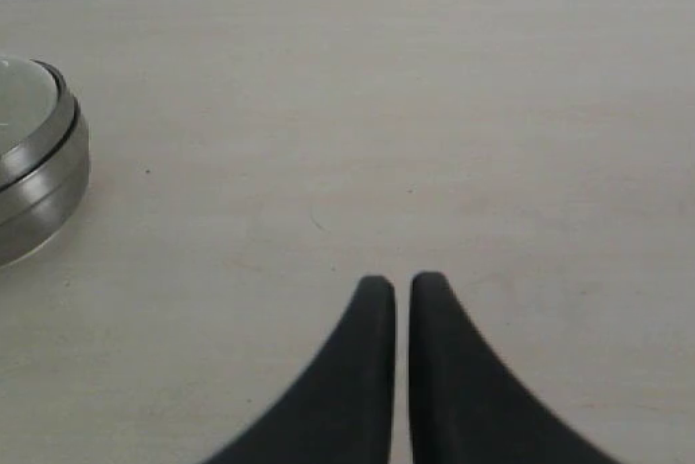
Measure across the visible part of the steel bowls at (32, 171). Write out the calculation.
True size: about 11.6 cm
Edge pixels: (32, 59), (32, 249)
Size in the image = 249 - 59 = 190 px
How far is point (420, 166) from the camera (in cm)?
42.8
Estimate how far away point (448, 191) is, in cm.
40.6
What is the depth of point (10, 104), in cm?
42.1
